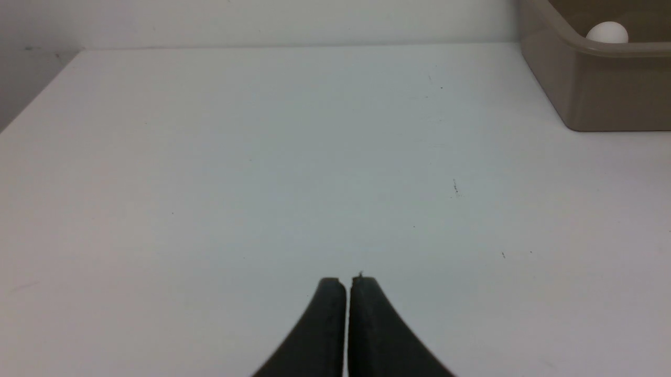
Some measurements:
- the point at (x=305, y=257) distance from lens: 31.1 cm
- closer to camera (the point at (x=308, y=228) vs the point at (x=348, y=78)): The point at (x=308, y=228)
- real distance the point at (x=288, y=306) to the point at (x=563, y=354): 15.5 cm
